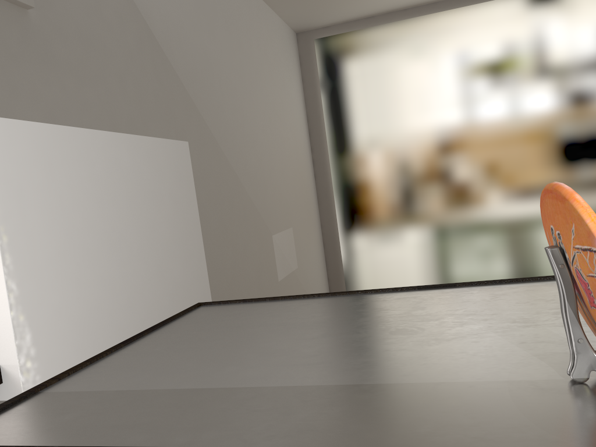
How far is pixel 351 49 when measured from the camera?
435 cm

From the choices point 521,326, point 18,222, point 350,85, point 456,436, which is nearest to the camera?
point 456,436

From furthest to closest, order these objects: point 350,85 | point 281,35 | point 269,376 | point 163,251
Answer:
1. point 350,85
2. point 281,35
3. point 163,251
4. point 269,376

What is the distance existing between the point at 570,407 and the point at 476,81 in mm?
4070

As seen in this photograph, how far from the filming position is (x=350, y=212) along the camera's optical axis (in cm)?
448

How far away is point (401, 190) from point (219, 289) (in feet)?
7.69

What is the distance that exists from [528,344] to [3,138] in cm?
131

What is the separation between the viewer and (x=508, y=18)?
402cm

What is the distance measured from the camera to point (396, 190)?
14.3 feet

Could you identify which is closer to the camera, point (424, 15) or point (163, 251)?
point (163, 251)

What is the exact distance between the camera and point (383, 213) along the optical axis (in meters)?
4.40

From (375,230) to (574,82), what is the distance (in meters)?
1.90

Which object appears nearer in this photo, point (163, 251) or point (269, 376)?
point (269, 376)

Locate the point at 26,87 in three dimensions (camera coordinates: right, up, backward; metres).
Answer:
(-0.75, 0.38, -1.42)

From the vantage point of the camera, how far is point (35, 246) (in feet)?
4.56

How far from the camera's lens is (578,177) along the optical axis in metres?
3.98

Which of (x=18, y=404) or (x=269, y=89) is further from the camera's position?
(x=269, y=89)

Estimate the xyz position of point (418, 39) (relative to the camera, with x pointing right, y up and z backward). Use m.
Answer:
(0.98, 1.50, -4.20)

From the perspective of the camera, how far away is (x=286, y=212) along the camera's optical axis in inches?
143

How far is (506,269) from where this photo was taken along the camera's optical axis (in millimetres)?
4173

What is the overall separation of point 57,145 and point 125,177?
33cm

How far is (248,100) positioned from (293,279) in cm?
126

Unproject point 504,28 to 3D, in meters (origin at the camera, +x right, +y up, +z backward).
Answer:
(1.61, 1.52, -4.03)
